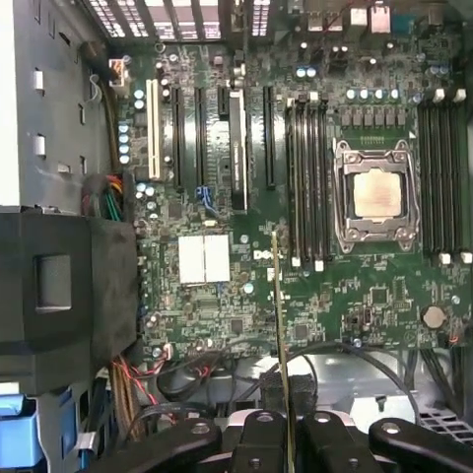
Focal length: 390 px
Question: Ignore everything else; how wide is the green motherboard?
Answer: 30.8 cm

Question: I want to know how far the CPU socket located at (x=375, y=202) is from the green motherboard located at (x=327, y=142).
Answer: 7.1 cm

